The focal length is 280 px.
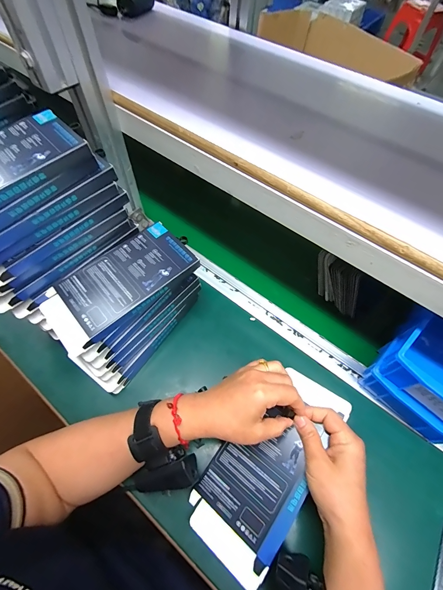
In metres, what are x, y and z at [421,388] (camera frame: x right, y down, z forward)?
(0.242, 0.113, 0.343)

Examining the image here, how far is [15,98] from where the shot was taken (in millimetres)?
501

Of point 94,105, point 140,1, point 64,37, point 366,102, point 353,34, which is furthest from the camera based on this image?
point 353,34

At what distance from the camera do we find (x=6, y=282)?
12.83 inches

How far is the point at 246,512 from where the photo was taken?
32.5 centimetres

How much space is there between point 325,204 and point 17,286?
0.367m

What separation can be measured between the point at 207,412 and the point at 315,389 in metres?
0.153

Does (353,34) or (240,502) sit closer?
(240,502)

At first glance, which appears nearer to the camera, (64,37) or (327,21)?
(64,37)

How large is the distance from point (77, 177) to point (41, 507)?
354mm

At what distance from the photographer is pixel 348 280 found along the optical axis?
425mm

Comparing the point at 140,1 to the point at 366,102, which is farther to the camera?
the point at 140,1

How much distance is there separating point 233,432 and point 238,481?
0.090m

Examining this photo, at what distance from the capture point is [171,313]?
425mm

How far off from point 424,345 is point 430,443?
0.134m

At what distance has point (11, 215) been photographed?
0.962 feet

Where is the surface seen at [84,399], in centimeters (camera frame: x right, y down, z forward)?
(-19.9, 15.1, 41.1)

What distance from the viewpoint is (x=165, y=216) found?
2.886ft

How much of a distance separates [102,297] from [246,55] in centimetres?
49.2

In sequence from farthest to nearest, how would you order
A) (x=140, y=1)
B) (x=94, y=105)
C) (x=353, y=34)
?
(x=353, y=34)
(x=140, y=1)
(x=94, y=105)

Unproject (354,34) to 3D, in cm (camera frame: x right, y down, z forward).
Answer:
(67.0, -132.0, 143.1)

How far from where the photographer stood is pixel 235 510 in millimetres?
329

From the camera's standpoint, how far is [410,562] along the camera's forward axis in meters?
0.352
